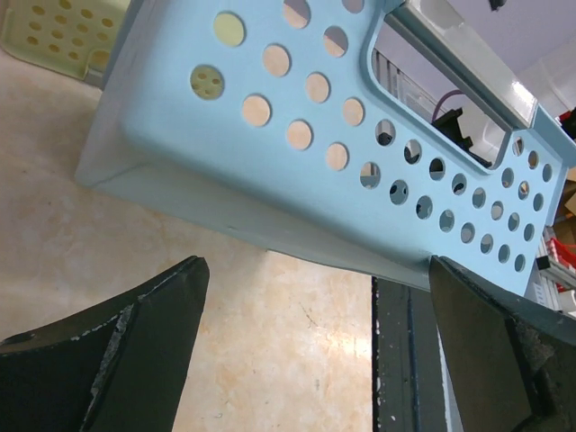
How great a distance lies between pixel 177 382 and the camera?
0.398ft

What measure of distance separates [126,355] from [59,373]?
0.022 m

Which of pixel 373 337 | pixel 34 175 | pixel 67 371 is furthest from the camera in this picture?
pixel 373 337

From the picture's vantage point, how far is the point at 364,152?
12.4 centimetres

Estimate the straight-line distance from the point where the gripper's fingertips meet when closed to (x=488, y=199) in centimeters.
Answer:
7.9

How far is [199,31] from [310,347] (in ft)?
1.153

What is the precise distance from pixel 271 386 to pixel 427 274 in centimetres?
25.2

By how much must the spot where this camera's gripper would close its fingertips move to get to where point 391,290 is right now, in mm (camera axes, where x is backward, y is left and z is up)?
(-349, -123, -77)

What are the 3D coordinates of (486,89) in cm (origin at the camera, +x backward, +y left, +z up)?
(-14.0, -7.5, 4.8)

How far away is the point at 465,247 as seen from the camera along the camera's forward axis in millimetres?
154

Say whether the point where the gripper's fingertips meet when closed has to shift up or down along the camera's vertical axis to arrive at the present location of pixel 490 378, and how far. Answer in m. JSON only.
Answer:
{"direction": "down", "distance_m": 0.021}

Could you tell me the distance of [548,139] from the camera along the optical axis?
0.578 ft

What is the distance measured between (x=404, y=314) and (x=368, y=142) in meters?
0.420

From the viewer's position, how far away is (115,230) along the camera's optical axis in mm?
328

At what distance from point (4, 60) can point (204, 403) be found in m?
0.320

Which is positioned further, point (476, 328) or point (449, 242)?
point (449, 242)

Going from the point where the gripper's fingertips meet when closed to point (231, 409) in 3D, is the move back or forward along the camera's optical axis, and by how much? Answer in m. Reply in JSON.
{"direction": "forward", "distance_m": 0.177}

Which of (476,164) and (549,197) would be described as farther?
(549,197)

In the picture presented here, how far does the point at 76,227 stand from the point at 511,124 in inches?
11.96

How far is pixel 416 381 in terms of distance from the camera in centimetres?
46.0

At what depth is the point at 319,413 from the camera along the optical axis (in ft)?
1.224

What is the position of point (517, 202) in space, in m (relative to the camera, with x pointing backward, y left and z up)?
(-0.168, -0.104, 0.006)

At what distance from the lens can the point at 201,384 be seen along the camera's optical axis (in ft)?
1.048

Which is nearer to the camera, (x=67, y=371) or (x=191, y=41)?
(x=67, y=371)

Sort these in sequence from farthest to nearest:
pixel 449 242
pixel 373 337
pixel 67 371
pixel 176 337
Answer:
pixel 373 337, pixel 449 242, pixel 176 337, pixel 67 371

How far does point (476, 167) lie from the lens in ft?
0.495

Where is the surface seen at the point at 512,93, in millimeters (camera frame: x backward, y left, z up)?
(-147, -89, 49)
